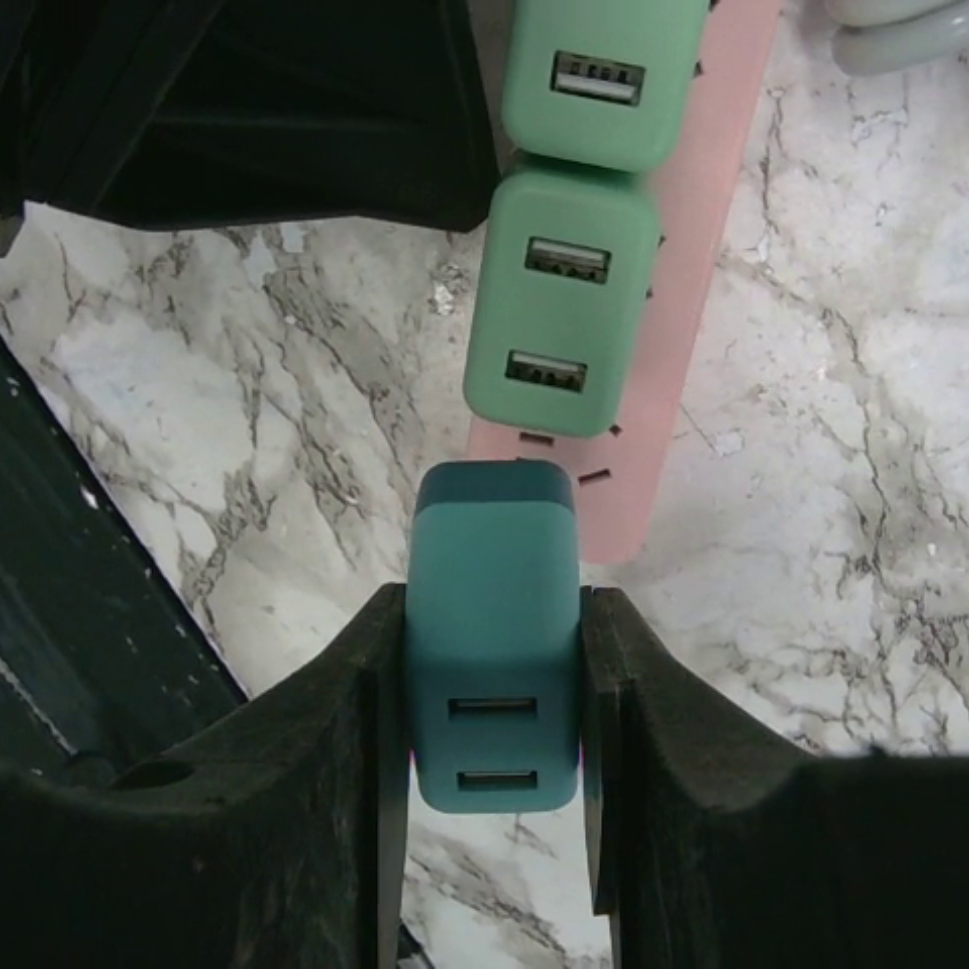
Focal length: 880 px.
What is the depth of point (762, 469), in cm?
22.5
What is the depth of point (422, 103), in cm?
13.7
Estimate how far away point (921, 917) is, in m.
0.031
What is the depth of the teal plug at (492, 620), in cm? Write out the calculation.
Real size ≈ 5.5 cm
Edges: (492, 463), (492, 812)
Apparent size = 812 - 463 = 349 px
Distance = focal length × real size / apparent size = 880 × 5.5 / 349 = 13.9 cm
